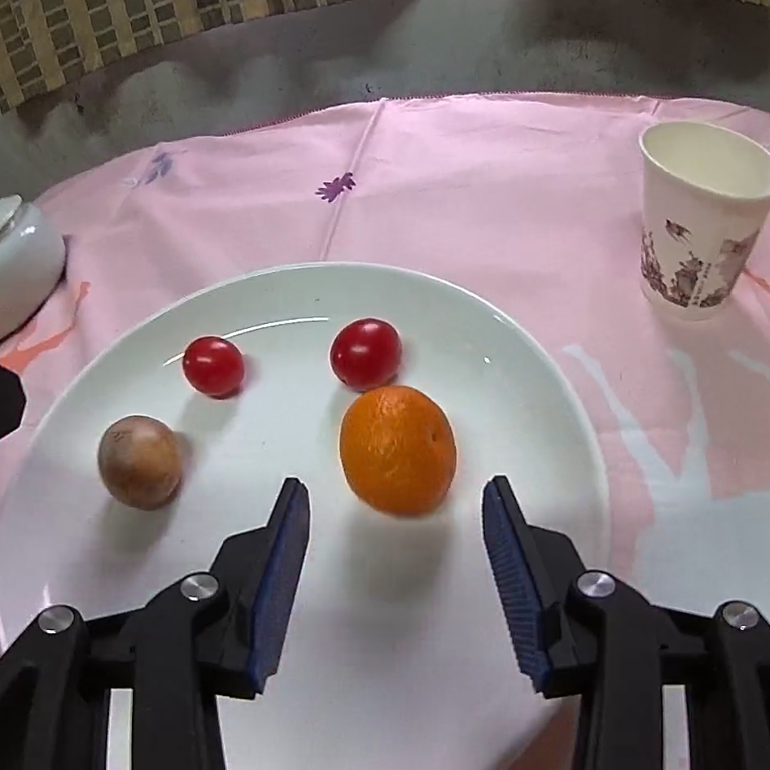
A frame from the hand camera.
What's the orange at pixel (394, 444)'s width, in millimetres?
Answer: ~41 mm
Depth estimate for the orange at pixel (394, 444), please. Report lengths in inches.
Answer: ~6.5 in
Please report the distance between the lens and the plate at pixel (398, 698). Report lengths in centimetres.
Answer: ~13.9 cm
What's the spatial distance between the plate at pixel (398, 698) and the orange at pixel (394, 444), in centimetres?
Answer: ~8.7 cm
